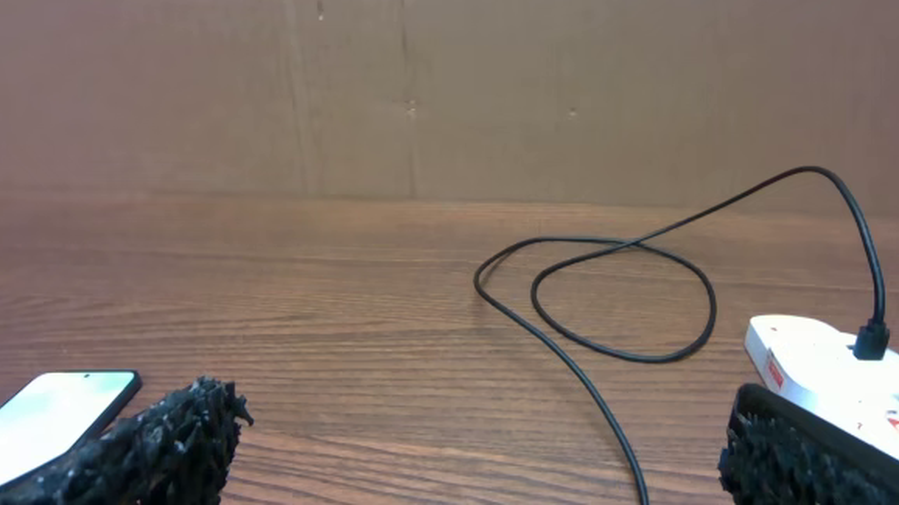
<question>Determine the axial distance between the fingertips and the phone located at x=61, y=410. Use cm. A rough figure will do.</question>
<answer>17 centimetres more.</answer>
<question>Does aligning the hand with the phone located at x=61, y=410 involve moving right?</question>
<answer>nope</answer>
